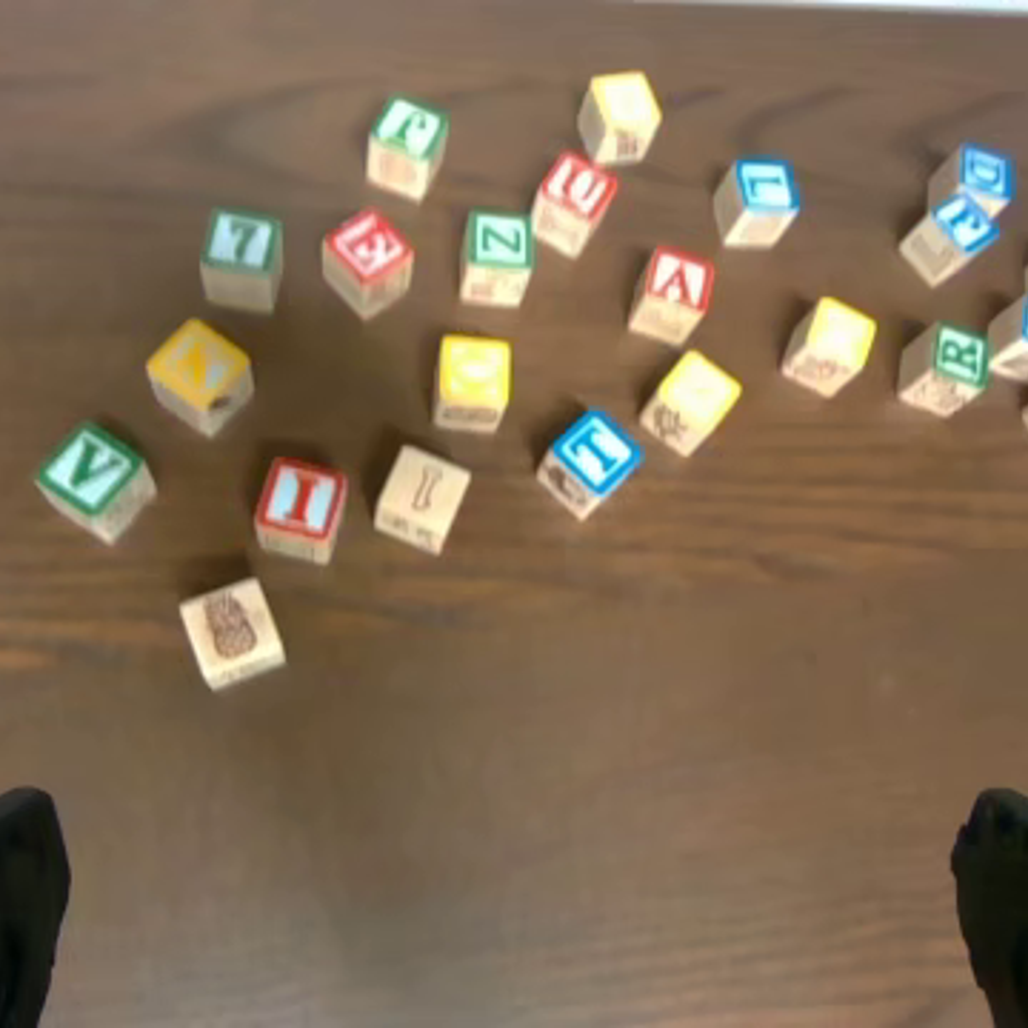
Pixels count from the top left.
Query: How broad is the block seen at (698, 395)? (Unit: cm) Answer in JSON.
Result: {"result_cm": 3.2}
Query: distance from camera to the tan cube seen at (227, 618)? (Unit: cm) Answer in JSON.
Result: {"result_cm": 34.5}
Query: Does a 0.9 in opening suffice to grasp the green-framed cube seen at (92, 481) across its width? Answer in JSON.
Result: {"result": false}
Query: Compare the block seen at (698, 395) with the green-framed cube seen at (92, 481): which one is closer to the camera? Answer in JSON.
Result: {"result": "green-framed cube"}
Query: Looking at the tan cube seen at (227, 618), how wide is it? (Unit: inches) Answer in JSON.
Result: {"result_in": 1.2}
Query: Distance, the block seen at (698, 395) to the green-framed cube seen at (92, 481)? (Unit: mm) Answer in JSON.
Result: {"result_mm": 254}
